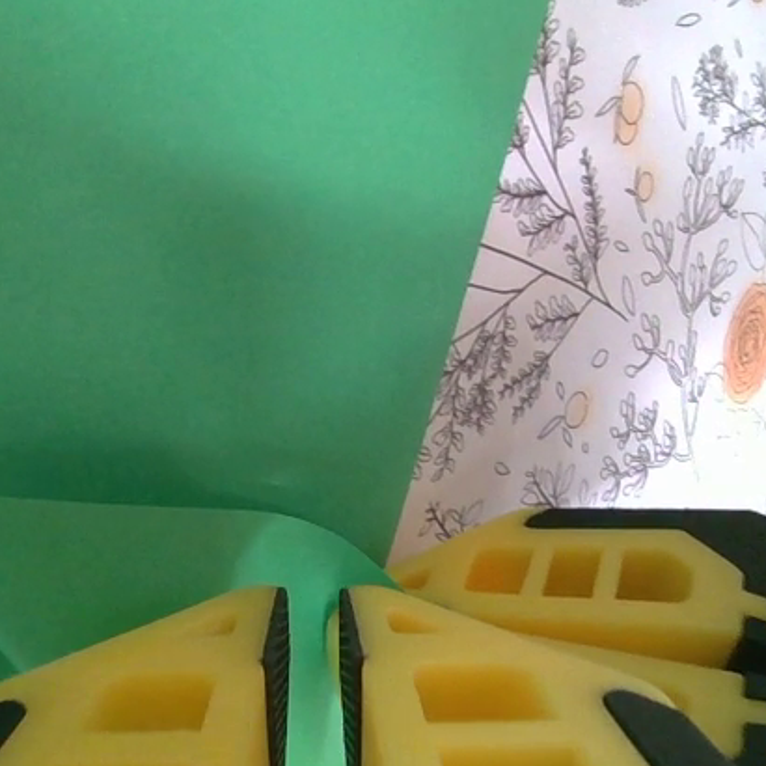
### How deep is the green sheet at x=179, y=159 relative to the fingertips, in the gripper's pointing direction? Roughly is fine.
Roughly 3 cm ahead of the tips.

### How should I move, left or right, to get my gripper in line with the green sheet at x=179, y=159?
Left, I think.

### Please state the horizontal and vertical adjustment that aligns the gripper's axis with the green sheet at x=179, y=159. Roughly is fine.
Shift 2 cm to the left and 5 cm up.

